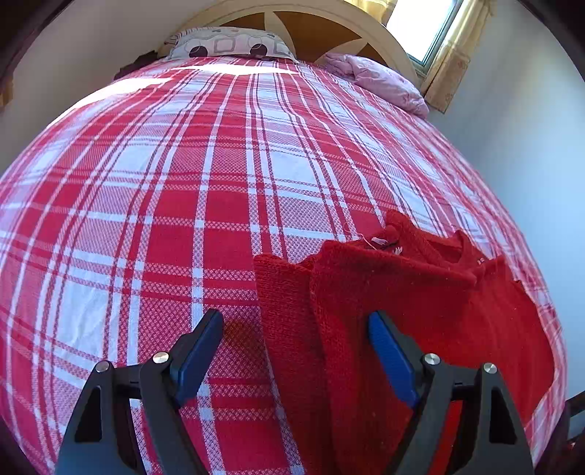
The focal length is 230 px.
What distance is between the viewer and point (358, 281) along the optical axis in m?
0.108

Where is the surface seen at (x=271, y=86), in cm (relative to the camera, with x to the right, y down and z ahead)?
(-5.5, -40.1, 43.7)

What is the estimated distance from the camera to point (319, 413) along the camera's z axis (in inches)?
3.47

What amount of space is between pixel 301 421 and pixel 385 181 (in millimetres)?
268

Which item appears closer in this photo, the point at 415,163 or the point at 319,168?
the point at 319,168

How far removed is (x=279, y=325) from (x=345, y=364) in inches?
1.43

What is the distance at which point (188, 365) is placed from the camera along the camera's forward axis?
0.221 feet

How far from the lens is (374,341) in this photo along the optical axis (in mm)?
98

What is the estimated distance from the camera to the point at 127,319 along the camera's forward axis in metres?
0.101

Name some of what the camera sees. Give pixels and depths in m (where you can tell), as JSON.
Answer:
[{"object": "small red knitted garment", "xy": [384, 300], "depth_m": 0.113}, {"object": "patterned pillow", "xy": [227, 46]}]

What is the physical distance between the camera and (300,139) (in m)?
0.262

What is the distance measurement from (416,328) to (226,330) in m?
0.116

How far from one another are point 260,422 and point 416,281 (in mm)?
119

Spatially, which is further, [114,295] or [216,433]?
[114,295]

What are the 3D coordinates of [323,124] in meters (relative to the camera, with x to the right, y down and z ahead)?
(0.048, -0.211, 0.329)

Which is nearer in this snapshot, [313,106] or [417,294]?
[417,294]

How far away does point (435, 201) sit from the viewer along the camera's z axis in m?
0.301

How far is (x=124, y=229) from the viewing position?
13.1 centimetres
